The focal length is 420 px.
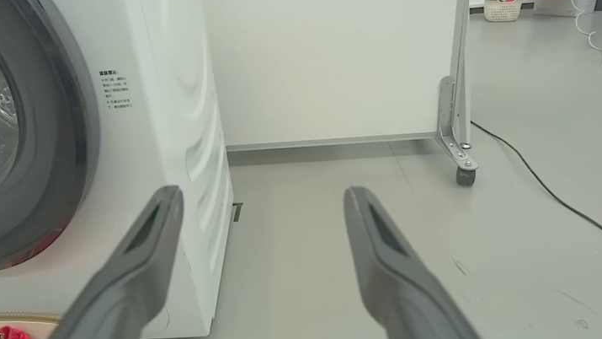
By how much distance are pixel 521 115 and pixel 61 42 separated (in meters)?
1.38

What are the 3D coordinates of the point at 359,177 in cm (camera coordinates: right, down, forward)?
(14.9, 2.2, 111.3)

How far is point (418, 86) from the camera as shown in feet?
3.47

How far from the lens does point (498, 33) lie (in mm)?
2523

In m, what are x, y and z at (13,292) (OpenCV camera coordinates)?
(-0.437, 0.186, 0.566)

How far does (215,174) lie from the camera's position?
806 millimetres

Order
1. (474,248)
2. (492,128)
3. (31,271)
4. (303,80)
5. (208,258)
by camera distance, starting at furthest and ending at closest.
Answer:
(492,128) > (303,80) > (474,248) > (208,258) > (31,271)

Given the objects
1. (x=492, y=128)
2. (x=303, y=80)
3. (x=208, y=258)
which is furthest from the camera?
(x=492, y=128)

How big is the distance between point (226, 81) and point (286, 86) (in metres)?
0.15

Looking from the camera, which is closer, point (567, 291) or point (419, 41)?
point (567, 291)

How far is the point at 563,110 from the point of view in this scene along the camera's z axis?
1.42m

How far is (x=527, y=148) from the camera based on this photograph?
3.914 feet

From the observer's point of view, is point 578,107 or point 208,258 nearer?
point 208,258

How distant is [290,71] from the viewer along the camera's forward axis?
1.03m

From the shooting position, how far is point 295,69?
3.362 ft

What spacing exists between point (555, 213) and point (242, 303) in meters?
0.68

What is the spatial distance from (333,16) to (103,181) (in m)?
0.67

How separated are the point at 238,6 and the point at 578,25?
2.33 m

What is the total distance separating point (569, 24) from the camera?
2.58 metres

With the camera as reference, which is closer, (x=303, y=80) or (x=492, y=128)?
(x=303, y=80)

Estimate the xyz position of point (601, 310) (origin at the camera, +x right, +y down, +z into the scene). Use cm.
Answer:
(47.3, 22.4, 68.8)

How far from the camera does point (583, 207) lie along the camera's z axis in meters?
0.94

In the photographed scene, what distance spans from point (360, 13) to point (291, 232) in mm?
512
